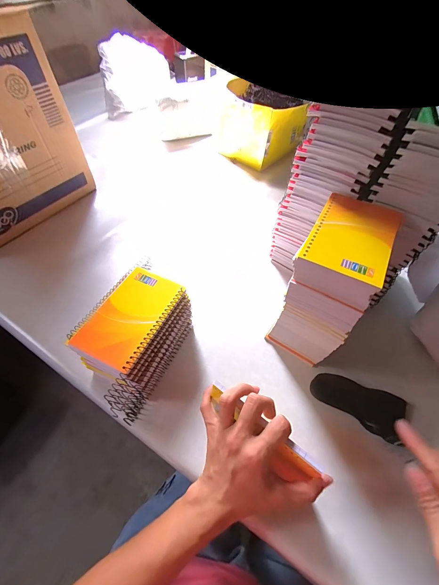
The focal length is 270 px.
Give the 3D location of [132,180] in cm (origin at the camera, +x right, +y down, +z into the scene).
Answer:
(-21.7, -27.9, 66.7)

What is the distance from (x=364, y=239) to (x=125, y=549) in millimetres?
391

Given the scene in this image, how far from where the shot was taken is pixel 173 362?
38.3cm

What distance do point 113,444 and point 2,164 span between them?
99.6 centimetres

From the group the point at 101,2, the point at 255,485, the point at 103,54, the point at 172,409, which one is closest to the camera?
the point at 255,485

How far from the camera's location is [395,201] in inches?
12.53

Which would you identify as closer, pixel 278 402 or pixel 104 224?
pixel 278 402

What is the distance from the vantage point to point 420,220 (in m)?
0.315

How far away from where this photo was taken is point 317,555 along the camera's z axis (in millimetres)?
273

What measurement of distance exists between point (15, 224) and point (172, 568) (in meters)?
0.578

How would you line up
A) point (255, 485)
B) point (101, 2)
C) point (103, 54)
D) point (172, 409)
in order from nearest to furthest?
1. point (255, 485)
2. point (172, 409)
3. point (103, 54)
4. point (101, 2)

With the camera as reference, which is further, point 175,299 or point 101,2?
point 101,2

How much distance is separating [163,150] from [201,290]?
0.483m

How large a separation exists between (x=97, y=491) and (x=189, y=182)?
1088 millimetres

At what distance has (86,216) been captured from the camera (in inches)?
22.50

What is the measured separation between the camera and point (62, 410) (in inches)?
42.28

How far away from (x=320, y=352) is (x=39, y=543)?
3.773ft

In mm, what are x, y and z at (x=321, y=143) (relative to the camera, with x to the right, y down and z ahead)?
(121, -178, 320)

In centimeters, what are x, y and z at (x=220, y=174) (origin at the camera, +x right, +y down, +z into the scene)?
(0.3, -30.7, 69.8)

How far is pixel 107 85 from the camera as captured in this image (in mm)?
796

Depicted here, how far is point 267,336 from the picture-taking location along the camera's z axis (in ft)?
1.361

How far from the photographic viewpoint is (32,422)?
103.4 cm

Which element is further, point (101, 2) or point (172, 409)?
point (101, 2)
